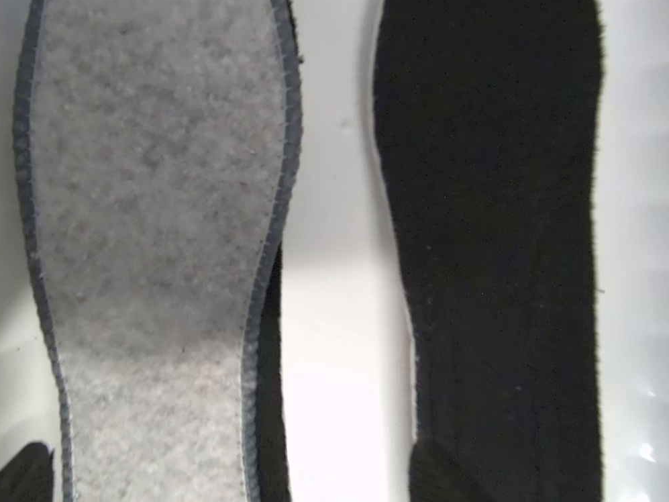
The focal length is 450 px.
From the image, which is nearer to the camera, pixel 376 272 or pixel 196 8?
pixel 196 8

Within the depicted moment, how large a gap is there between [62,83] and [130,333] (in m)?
0.068

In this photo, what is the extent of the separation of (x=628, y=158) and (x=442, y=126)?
7.5 centimetres

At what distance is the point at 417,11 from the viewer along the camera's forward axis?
0.142m

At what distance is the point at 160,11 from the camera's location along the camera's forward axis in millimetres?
113

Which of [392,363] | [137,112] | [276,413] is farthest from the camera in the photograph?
[392,363]

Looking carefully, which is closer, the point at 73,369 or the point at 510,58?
the point at 73,369

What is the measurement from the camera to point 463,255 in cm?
15.5

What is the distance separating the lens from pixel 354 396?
163 millimetres

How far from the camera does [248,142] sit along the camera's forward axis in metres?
0.125

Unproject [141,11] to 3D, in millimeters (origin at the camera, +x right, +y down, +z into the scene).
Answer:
(-53, -62, 112)

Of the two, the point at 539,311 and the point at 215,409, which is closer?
the point at 215,409

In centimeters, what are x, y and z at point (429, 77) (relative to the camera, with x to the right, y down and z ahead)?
(2.8, -5.0, 14.5)

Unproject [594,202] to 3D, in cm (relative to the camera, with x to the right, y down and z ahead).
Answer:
(8.6, -1.7, 18.3)

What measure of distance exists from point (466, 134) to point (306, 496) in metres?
0.123

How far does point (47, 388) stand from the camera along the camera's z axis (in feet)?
0.409

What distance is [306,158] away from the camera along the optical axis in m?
0.144

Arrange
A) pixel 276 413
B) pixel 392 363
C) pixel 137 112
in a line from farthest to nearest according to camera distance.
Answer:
pixel 392 363 → pixel 276 413 → pixel 137 112

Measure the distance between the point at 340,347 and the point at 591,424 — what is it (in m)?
0.084

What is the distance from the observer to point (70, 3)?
0.106 metres

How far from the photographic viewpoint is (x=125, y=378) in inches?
4.72

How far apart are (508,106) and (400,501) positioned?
0.129 meters

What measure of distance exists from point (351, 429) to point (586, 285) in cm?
8.7
